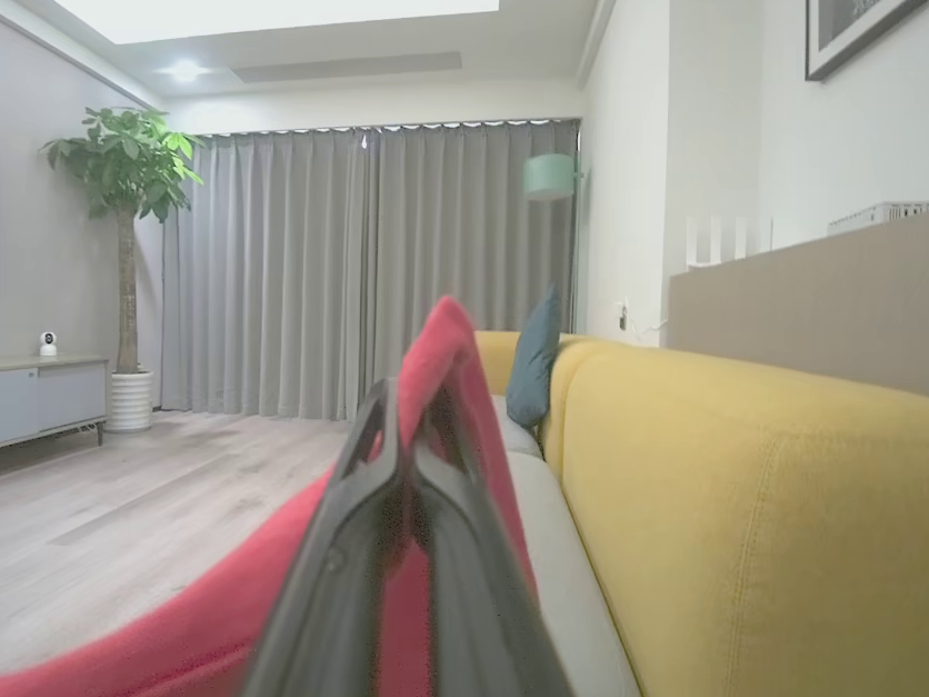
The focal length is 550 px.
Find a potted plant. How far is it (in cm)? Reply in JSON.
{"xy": [131, 153], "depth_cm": 306.6}
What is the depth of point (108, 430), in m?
3.322
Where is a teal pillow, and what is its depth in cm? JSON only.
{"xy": [537, 348], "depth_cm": 185.1}
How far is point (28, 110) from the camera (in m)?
2.872
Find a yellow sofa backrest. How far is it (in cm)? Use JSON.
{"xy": [823, 524], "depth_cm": 44.3}
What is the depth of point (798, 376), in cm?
66.0
